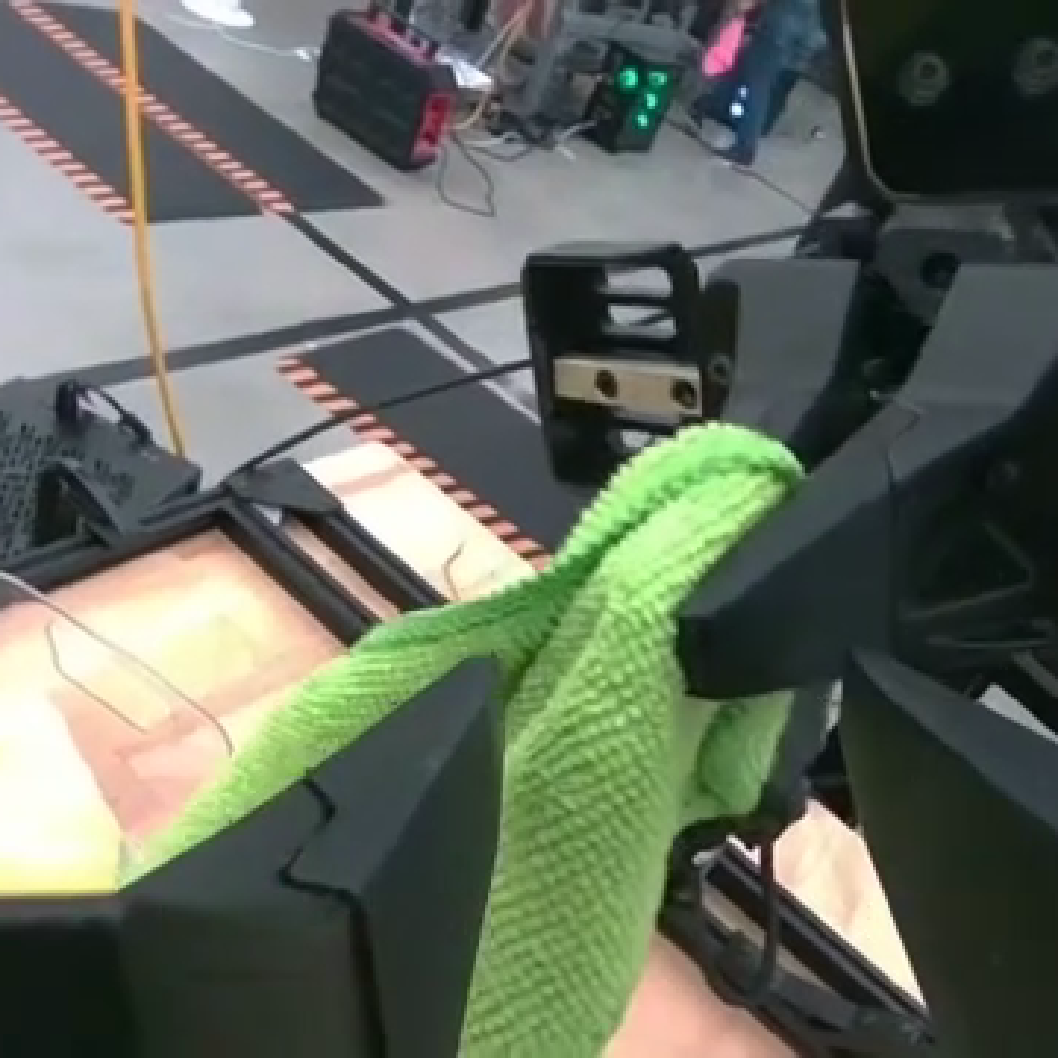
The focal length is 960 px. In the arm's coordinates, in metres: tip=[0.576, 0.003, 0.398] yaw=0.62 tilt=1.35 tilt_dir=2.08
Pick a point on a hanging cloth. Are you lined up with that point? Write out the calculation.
Hanging cloth: at (586, 733)
Spot straight below the gripper: (680, 702)
Error right in the image ≈ -0.009 m
Error up in the image ≈ -0.002 m
Image right, in the arm's axes = (cos(yaw), sin(yaw)) = (cos(0.62), sin(0.62)) = (0.814, 0.581)
Image up, in the arm's axes = (-sin(yaw), cos(yaw)) = (-0.581, 0.814)
Move = error right · image right + error up · image up = -0.009 · (0.814, 0.581) + (-0.002) · (-0.581, 0.814) = (-0.006, -0.007) m
Target = tip + move = (0.576, 0.003) + (-0.006, -0.007) = (0.570, -0.004) m
Distance to move = √((-0.006)² + (-0.007)²) = 0.009 m
Lined up (within 0.02 m)? 0.009 < 0.02, so yes
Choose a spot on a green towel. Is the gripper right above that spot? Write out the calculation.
Green towel: at (680, 480)
Spot straight below the gripper: (680, 702)
Error right in the image ≈ -0.004 m
Error up in the image ≈ 0.029 m
Image right, in the arm's axes = (cos(yaw), sin(yaw)) = (cos(0.62), sin(0.62)) = (0.814, 0.581)
Image up, in the arm's axes = (-sin(yaw), cos(yaw)) = (-0.581, 0.814)
Move = error right · image right + error up · image up = -0.004 · (0.814, 0.581) + 0.029 · (-0.581, 0.814) = (-0.020, 0.021) m
Target = tip + move = (0.576, 0.003) + (-0.020, 0.021) = (0.556, 0.024) m
Distance to move = √((-0.020)² + 0.021²) = 0.029 m
Lined up (within 0.02 m)? 0.029 ≥ 0.02, so no
